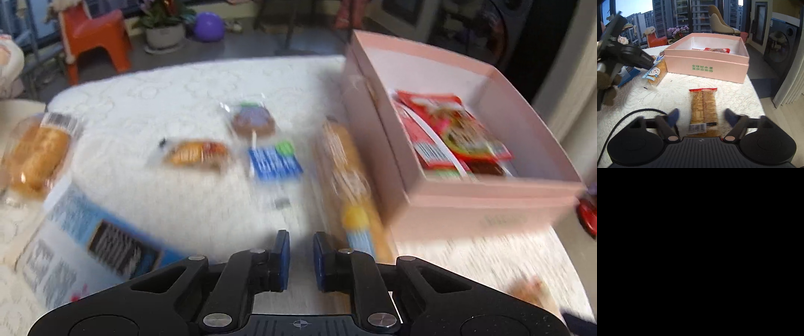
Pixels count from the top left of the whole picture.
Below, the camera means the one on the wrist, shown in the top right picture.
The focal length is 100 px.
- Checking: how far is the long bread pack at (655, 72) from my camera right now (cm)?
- approximately 20.3 centimeters
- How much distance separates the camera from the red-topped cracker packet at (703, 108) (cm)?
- approximately 15.8 centimeters
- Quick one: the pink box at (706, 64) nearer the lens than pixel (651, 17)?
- yes
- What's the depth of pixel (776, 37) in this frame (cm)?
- approximately 101.9 centimeters
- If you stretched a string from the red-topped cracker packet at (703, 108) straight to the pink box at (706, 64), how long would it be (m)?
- approximately 0.096 meters
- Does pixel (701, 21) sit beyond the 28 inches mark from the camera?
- yes
